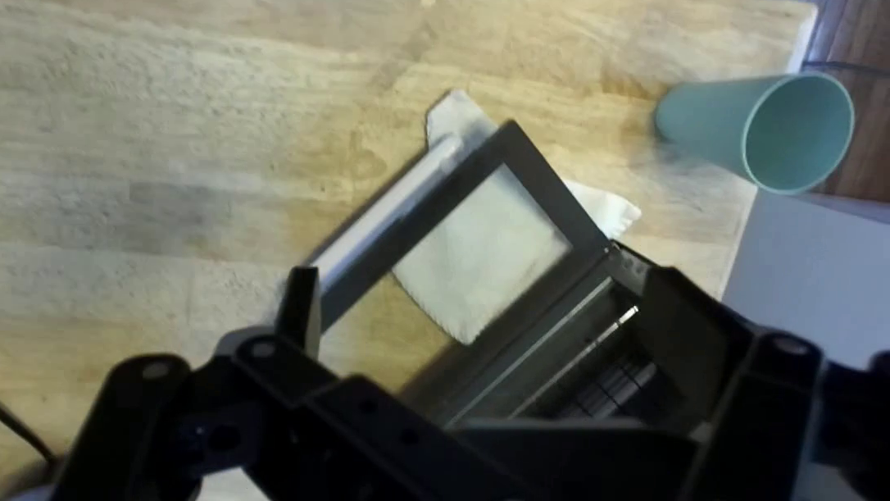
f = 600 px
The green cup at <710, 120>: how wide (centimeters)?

Somewhere near 8.5 cm.

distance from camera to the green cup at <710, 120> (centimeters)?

Estimated at 47.4 cm.

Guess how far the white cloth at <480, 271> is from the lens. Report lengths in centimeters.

54.1 cm or so.

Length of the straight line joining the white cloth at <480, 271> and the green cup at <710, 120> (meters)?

Somewhere around 0.221 m.

